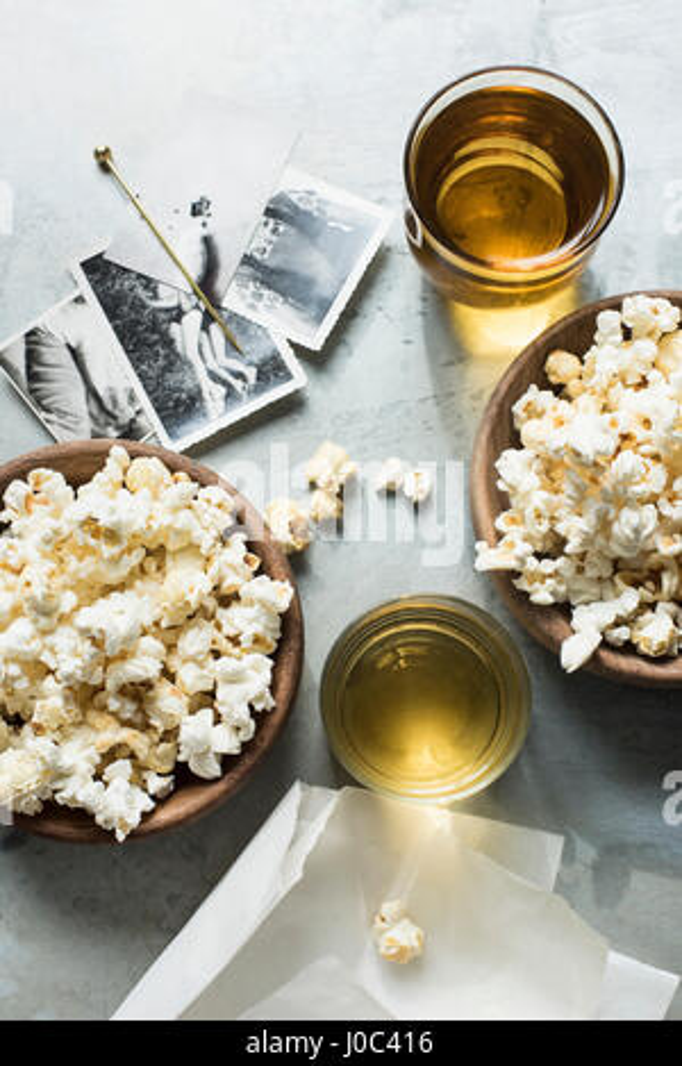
depth reading for the gold hair pin: 29.0 inches
3D distance between the black and white photograph near column 189, row 355 and the popcorn piece near column 396, row 933: 9.7 inches
viewer distance to the glass of beer near column 510, row 185: 27.7 inches
sensor-to-popcorn piece near column 396, row 933 distance: 26.8 inches
the black and white photograph near column 189, row 355 camera range: 28.7 inches
the point at column 76, row 280 depth estimate: 28.8 inches
